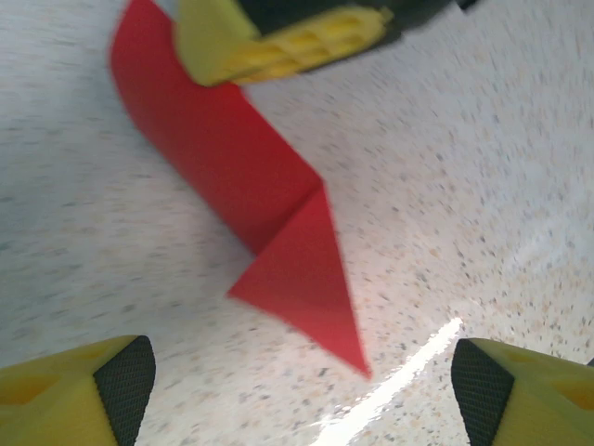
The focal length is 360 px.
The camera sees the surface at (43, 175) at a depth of 0.201 m.
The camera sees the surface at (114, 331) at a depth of 0.191 m.
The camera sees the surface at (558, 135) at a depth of 0.243 m.
